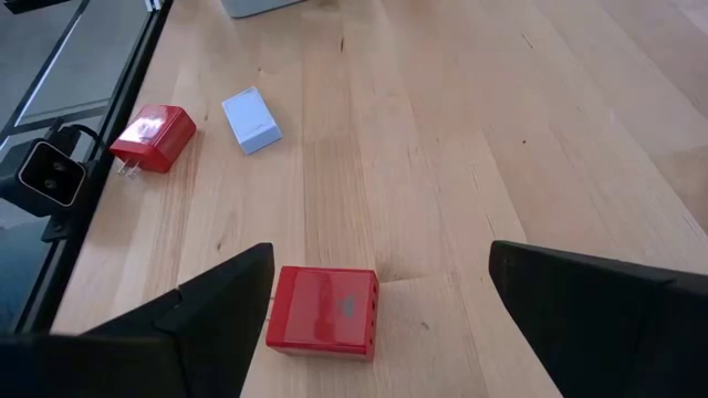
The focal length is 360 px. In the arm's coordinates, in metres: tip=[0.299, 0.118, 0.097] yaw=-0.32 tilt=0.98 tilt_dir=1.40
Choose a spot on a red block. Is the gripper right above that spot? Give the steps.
Red block: at (323, 312)
Where the gripper would land: (416, 342)
Error right in the picture ≈ -0.046 m
Error up in the picture ≈ 0.011 m
Picture right, in the arm's axes = (cos(yaw), sin(yaw)) = (cos(-0.32), sin(-0.32)) = (0.949, -0.315)
Picture up, in the arm's axes = (-sin(yaw), cos(yaw)) = (0.315, 0.949)
Move = error right × picture right + error up × picture up = -0.046 × (0.949, -0.315) + 0.011 × (0.315, 0.949) = (-0.040, 0.025) m
Goal = tip + move = (0.299, 0.118) + (-0.040, 0.025) = (0.259, 0.143) m
Distance to move = √((-0.040)² + 0.025²) = 0.047 m
Lined up (within 0.02 m)? 0.047 ≥ 0.02, so no
